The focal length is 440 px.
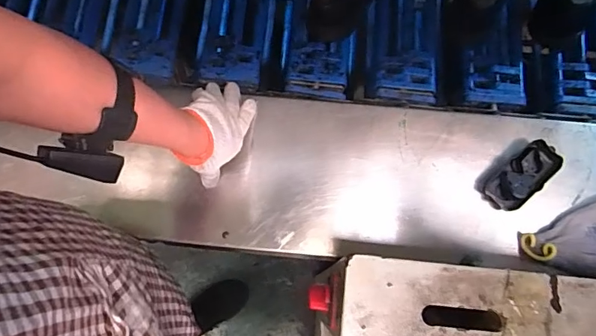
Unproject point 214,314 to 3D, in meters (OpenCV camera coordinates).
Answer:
(-0.232, 0.406, 1.230)

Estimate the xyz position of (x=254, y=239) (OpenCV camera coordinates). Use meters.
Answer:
(-0.060, 0.099, 0.616)

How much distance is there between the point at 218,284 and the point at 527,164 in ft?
2.97

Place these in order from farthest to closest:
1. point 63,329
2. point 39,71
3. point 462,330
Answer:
point 462,330
point 39,71
point 63,329

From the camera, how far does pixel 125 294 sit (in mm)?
402

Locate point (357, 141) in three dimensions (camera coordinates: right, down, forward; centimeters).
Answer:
(8.7, -3.8, 64.7)

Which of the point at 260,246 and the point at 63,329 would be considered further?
the point at 260,246

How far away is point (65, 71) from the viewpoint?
13.66 inches

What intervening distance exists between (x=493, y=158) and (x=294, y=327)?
2.727 ft

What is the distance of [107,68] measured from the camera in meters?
0.39

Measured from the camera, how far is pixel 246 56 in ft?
2.34

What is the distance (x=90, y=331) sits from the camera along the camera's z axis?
1.105 feet

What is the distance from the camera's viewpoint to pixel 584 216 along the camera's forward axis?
601 mm

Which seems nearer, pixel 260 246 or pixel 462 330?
pixel 462 330

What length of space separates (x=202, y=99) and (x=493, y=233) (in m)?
0.43

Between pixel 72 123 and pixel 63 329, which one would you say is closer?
pixel 63 329

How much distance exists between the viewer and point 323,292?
0.52 m

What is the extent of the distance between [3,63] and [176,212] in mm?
356

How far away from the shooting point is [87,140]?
0.41 metres

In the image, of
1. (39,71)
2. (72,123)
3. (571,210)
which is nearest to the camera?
(39,71)

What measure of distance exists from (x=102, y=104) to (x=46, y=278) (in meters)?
0.15

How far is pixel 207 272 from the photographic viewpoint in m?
1.31

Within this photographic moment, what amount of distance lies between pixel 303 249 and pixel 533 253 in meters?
0.31
